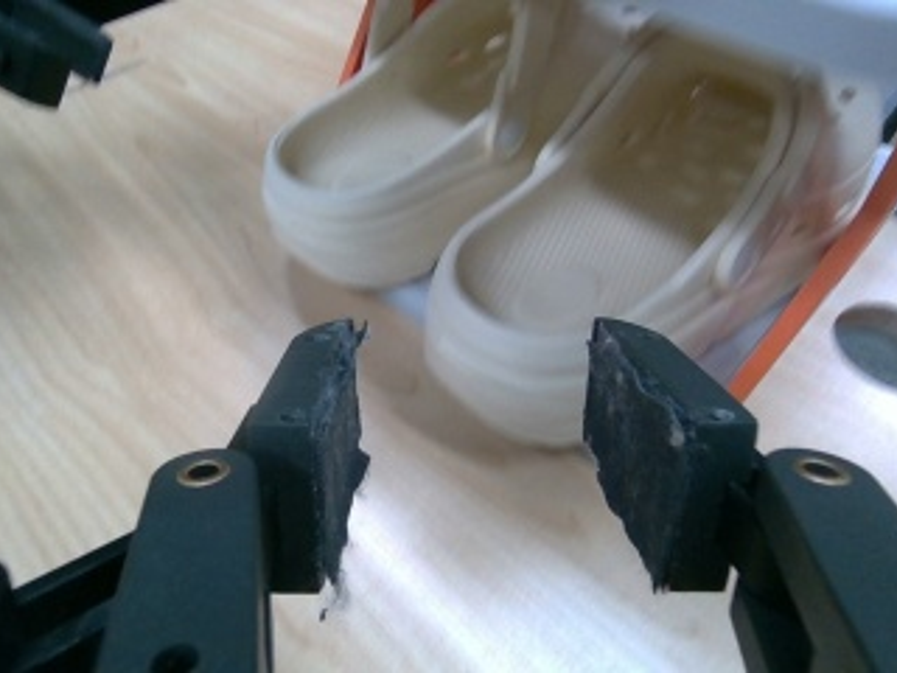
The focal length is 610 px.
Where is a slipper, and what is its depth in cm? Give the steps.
Location: (690, 192)
Opposite edges: (552, 144), (749, 318)
Apparent size = √((749 - 552)² + (318 - 144)²) = 263 px
Real size ≈ 10.2 cm
Distance from the camera = focal length · real size / apparent size = 610 · 10.2 / 263 = 23.7 cm
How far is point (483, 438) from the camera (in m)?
0.244
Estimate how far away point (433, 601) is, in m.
0.208
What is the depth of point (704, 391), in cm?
7.8
